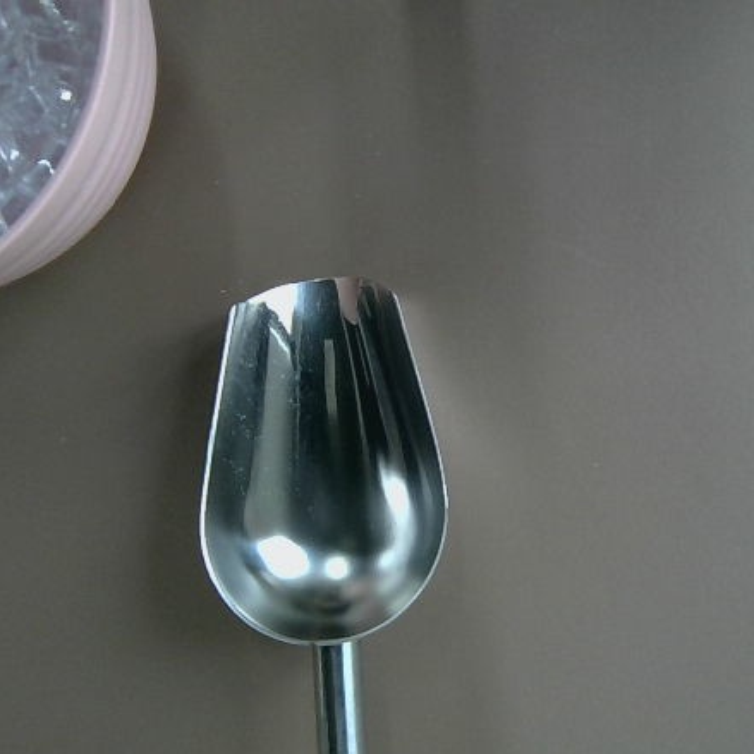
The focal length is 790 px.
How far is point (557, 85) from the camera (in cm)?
33.1
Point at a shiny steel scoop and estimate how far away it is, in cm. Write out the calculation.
Location: (325, 517)
Endpoints: (201, 540), (438, 558)
Apparent size = sqrt((438 - 201)^2 + (558 - 540)^2) = 238 px
Actual size: about 9.4 cm
Distance = focal length * actual size / apparent size = 790 * 9.4 / 238 = 31.2 cm
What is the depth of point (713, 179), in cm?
32.6
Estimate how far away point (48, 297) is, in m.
0.354
